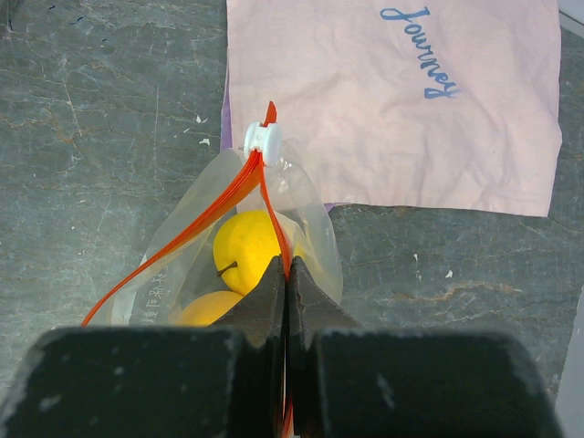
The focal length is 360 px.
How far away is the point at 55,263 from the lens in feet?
1.105

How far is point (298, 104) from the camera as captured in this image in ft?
1.267

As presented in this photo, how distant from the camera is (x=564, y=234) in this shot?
45.1 centimetres

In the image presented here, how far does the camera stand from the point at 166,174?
0.364m

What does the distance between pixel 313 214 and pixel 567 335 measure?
35.7 cm

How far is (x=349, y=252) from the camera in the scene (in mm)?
393

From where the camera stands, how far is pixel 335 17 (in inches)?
15.28

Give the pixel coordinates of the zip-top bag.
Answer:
[315, 219]

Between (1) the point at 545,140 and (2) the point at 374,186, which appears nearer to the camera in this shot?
(2) the point at 374,186

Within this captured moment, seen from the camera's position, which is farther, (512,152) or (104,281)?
(512,152)

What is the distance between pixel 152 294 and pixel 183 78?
22.7 cm

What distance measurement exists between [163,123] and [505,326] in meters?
0.453

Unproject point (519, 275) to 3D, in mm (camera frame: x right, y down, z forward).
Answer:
(279, 67, 432)

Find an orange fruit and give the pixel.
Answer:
(205, 310)

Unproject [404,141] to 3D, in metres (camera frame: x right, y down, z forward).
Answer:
(0.128, -0.089, 0.402)

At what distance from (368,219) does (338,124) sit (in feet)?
0.362

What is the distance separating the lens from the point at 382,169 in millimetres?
398

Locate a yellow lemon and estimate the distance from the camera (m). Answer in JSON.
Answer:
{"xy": [245, 245], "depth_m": 0.297}

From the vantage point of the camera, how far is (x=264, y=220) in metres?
0.310

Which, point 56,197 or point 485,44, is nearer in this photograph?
point 56,197
